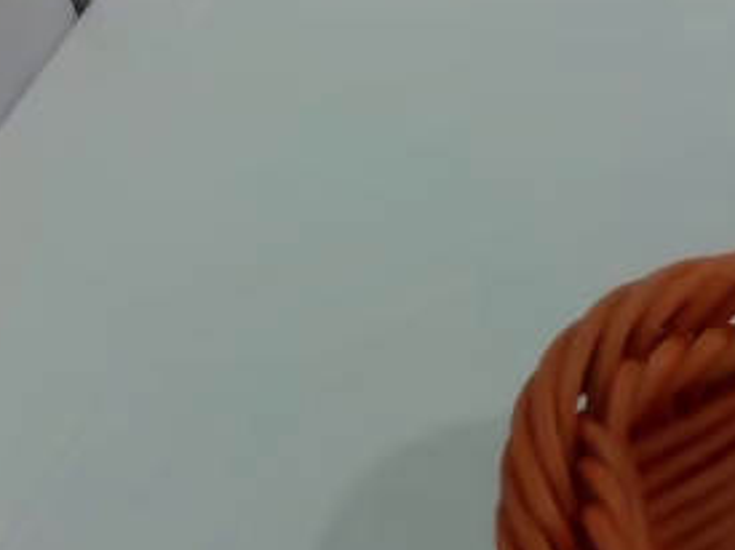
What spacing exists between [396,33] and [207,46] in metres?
0.040

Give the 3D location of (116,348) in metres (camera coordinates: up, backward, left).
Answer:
(-0.014, -0.313, 0.049)

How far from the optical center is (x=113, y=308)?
318mm

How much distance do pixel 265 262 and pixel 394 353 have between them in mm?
33

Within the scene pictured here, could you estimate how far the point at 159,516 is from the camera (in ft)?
0.965

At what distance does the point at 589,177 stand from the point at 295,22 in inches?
2.89

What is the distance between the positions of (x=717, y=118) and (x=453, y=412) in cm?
8.1

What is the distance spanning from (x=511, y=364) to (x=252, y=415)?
1.93 inches

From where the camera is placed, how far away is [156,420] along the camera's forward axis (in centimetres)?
30.5

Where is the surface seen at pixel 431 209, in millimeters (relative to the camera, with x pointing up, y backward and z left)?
(13, -322, -13)

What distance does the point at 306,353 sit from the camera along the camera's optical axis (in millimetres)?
309

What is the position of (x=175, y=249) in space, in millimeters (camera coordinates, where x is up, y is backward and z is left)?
(5, -323, 38)

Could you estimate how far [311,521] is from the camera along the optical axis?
11.45 inches

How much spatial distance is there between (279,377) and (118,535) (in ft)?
0.139

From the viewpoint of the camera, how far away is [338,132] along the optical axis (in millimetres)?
334

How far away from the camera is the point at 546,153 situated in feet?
1.069

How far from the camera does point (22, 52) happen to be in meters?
0.339

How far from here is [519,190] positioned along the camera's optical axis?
0.322 m
